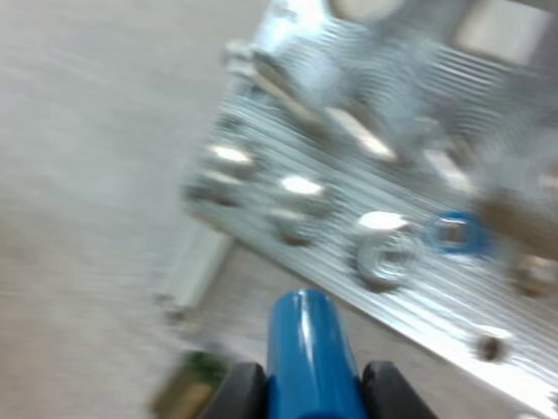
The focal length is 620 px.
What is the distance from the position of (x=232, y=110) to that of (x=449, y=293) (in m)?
0.16

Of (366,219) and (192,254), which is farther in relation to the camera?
(192,254)

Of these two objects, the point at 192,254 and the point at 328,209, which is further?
the point at 192,254

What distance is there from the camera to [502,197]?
0.929 ft

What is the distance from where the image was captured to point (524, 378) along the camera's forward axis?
266mm

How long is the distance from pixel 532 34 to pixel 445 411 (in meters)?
0.20

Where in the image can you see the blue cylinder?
(310, 379)

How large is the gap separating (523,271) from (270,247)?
12.6cm

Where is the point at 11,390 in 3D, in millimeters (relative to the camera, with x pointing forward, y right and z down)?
(465, -200, 136)

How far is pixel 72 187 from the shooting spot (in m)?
0.47

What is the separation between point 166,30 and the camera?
46.3 cm

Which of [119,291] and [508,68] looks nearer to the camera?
[508,68]

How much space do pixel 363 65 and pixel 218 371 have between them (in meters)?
0.20

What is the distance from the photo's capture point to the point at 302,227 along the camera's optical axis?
326 mm

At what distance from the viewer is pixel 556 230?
0.890ft

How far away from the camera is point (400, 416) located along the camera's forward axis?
0.09m

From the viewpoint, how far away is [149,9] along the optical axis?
1.554ft

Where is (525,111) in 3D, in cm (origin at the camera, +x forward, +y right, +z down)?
(28.6, 11.3, -4.4)
